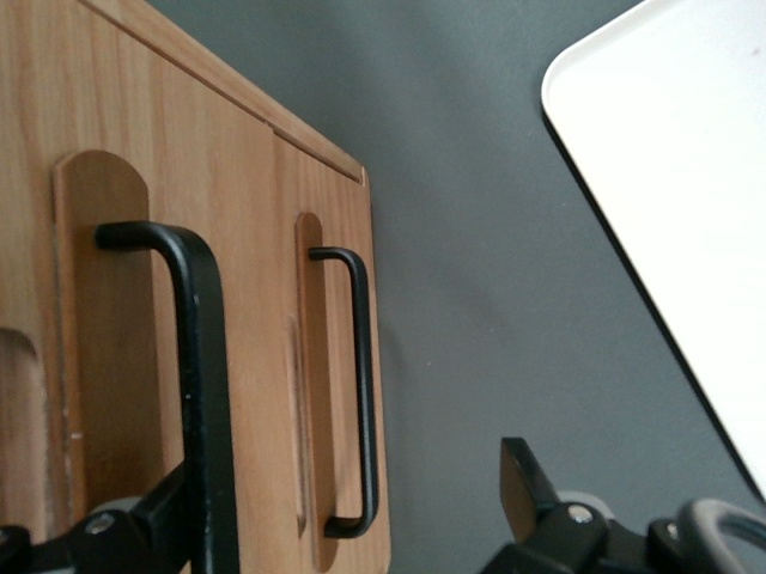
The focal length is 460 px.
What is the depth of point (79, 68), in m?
0.131
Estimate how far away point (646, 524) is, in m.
0.347
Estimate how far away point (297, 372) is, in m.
0.247
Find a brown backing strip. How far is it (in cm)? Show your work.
Position in the image: (108, 305)
Opposite edges: (62, 336), (153, 331)
Apparent span = √((153 − 62)² + (336 − 331)²) = 91 px
Real span ≈ 2.7 cm
Distance from the camera = focal length × real span ÷ apparent span = 460 × 2.7 ÷ 91 = 13.6 cm
